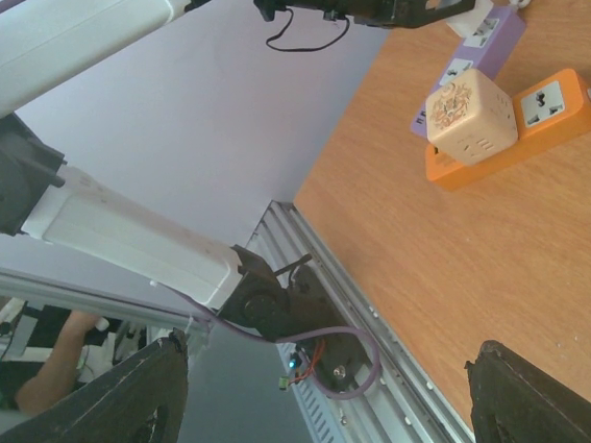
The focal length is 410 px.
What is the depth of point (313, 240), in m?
0.633
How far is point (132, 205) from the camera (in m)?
0.389
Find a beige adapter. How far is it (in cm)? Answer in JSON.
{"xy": [471, 125], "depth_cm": 33.3}
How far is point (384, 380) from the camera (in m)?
0.424
